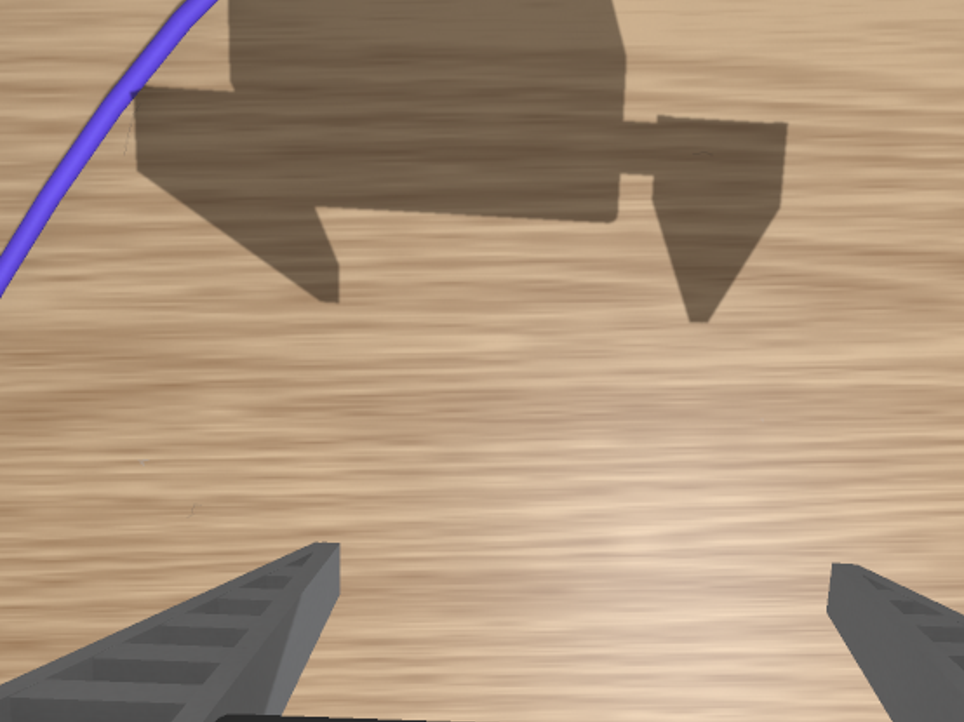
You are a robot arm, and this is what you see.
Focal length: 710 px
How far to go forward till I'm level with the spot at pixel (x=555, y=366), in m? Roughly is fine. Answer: 0.07 m
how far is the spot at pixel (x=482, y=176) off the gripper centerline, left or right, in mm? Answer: Left: 24 mm
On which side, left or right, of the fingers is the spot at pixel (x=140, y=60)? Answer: Left
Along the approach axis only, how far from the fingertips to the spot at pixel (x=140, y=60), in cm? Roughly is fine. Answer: 7 cm
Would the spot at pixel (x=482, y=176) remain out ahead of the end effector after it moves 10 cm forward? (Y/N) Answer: N
